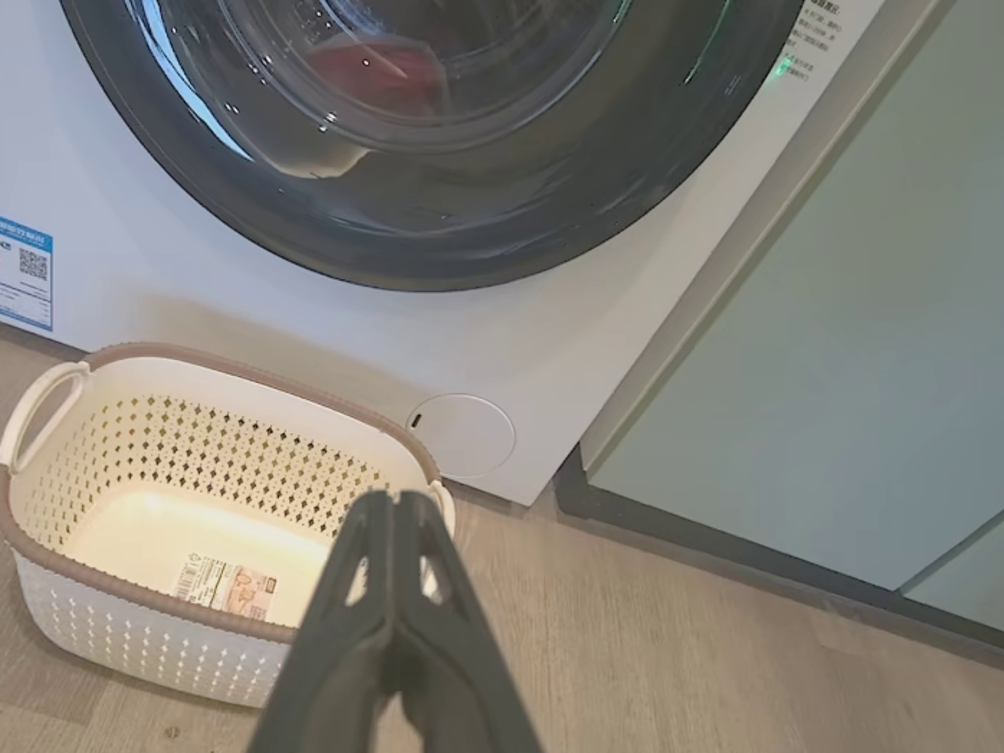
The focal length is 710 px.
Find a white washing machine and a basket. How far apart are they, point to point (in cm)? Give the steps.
White washing machine: pixel (370, 156), depth ≈ 53.6 cm
Basket: pixel (171, 497), depth ≈ 66.4 cm
Difference in the image plane ≈ 33.3 cm
Depth difference = 66.4 - 53.6 = 12.8 cm
Total distance = √(difference in the image plane² + depth difference²) = √(33.3² + 12.8²) = 35.7 cm
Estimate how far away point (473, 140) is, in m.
0.53
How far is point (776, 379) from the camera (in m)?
0.65
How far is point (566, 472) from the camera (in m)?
0.84
